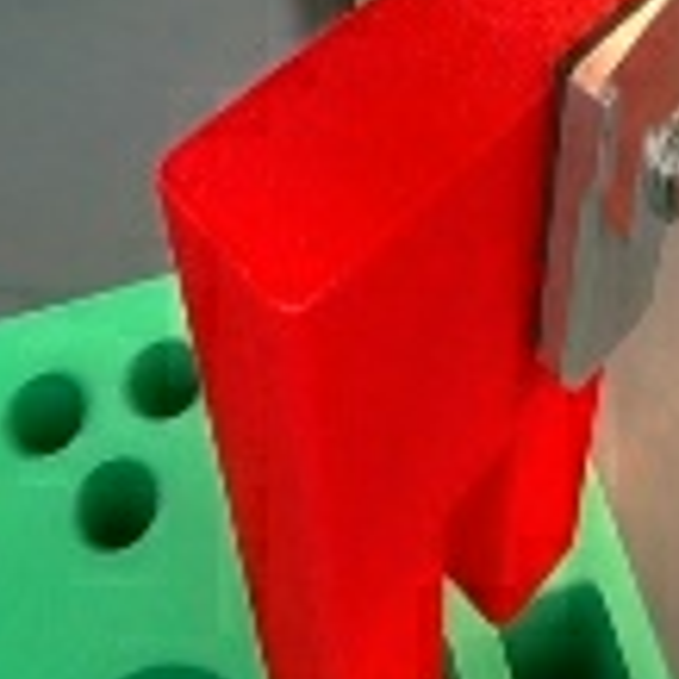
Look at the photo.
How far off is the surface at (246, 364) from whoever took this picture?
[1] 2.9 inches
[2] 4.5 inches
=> 2
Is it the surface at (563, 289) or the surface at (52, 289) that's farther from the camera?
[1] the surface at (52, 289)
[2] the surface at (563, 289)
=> 1
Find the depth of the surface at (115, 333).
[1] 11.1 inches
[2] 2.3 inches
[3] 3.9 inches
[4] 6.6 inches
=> 1
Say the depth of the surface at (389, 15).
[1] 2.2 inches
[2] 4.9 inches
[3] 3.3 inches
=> 2
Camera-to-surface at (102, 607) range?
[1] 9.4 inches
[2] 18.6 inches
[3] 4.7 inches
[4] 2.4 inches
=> 1
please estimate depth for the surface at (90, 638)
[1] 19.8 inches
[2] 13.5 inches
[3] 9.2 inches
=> 3
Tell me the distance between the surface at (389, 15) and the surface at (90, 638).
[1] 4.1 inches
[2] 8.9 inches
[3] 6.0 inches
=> 3
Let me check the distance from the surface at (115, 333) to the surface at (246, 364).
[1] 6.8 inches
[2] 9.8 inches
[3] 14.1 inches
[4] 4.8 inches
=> 1
